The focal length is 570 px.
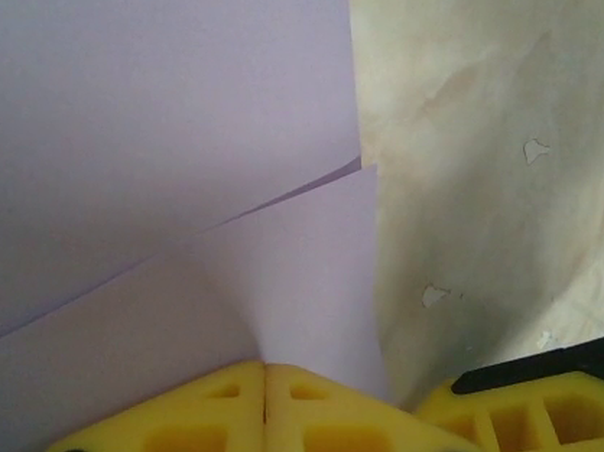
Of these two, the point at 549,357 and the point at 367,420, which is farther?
the point at 549,357

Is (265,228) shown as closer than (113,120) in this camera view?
No

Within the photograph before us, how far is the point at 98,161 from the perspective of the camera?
66 millimetres

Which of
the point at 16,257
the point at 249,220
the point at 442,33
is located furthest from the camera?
the point at 442,33

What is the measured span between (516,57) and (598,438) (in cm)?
8.3

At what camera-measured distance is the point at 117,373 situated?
7.6 centimetres

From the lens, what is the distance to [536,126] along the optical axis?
15.2 cm

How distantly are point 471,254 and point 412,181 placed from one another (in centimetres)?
3.7

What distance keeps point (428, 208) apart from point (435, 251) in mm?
12

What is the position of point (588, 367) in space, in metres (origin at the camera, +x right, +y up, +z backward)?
(0.057, -0.028, -0.120)

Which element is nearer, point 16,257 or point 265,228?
point 16,257

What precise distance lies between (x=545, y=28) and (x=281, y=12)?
9.1 cm

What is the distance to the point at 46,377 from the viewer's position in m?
0.069

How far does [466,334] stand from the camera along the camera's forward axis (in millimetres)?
151

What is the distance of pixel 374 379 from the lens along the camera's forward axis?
0.124 meters

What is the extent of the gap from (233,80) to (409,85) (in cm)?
4.3

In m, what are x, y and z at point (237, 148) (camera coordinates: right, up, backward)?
(-0.009, 0.011, -0.081)

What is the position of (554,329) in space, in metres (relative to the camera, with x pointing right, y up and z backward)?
(0.085, -0.035, -0.200)

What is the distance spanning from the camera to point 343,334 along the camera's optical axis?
11.2cm

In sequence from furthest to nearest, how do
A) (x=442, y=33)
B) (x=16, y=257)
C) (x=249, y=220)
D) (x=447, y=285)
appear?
(x=447, y=285) > (x=442, y=33) > (x=249, y=220) > (x=16, y=257)

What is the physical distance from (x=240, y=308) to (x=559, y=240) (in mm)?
131

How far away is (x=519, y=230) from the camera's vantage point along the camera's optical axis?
16.0 cm

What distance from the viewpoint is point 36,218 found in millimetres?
63
